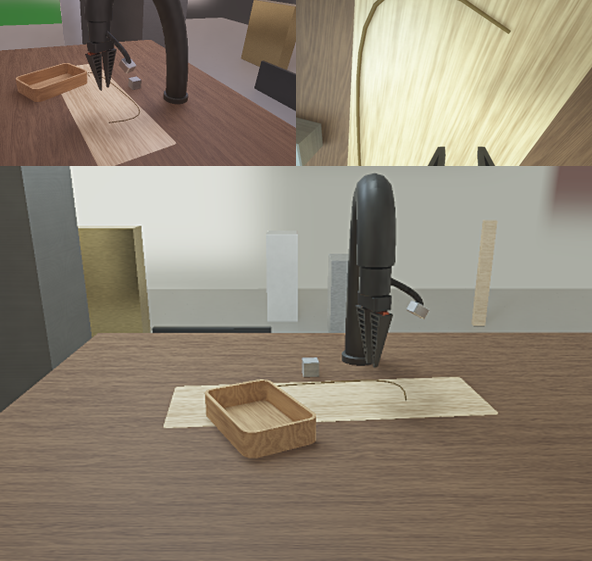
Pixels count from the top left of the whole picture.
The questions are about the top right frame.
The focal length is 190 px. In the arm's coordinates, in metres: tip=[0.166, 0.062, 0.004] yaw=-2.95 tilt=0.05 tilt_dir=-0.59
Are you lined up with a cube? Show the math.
Cube: at (299, 140)
Going straight down, the gripper lands at: (463, 96)
Error right in the picture ≈ -0.168 m
Error up in the picture ≈ -0.037 m
Picture right, in the arm's axes = (cos(yaw), sin(yaw)) = (cos(-2.95), sin(-2.95)) = (-0.982, -0.190)
Picture up, in the arm's axes = (-sin(yaw), cos(yaw)) = (0.190, -0.982)
Move = error right × picture right + error up × picture up = -0.168 × (-0.982, -0.190) + (-0.037) × (0.190, -0.982) = (0.158, 0.068) m
Goal = tip + move = (0.166, 0.062) + (0.158, 0.068) = (0.324, 0.130) m
Distance to move = √(0.158² + 0.068²) = 0.172 m
Lined up (within 0.02 m)? 0.172 ≥ 0.02, so no
